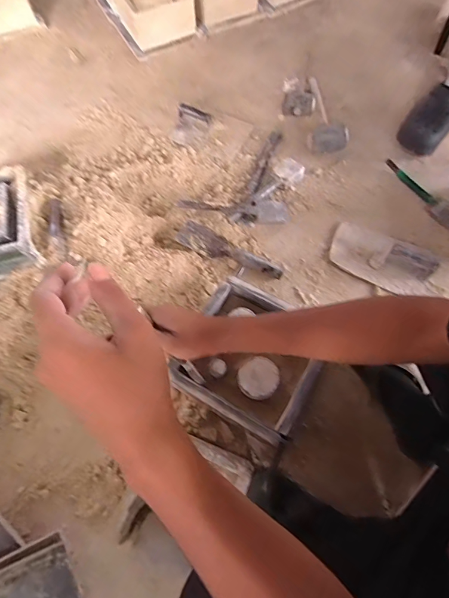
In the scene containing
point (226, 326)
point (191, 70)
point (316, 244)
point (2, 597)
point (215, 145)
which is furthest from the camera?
point (191, 70)

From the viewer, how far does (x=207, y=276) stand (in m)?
0.843

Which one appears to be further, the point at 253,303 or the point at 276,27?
the point at 276,27

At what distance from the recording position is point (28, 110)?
1.057 meters

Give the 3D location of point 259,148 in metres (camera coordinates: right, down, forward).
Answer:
(0.101, -0.435, 1.014)

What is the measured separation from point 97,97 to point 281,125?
56.0 cm

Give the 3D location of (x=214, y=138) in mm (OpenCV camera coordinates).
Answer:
(-28, -458, 1004)

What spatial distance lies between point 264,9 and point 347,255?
37.80 inches

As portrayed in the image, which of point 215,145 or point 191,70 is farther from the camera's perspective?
point 191,70

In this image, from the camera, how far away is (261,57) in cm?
113.2

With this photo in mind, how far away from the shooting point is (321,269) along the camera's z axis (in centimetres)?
84.3

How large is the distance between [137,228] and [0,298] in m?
0.358

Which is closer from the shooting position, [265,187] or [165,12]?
[265,187]

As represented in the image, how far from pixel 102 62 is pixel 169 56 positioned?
0.711 feet

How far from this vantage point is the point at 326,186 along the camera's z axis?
0.953m

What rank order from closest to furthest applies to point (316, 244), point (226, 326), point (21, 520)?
point (226, 326), point (21, 520), point (316, 244)

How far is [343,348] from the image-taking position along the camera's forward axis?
420 mm

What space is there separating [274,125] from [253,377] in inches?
30.31

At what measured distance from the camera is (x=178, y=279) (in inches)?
31.62

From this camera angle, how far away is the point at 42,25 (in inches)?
46.94

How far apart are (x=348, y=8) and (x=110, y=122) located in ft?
2.877

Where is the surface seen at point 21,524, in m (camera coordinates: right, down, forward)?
(-0.383, 0.426, 0.663)

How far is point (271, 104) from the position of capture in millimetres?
1059
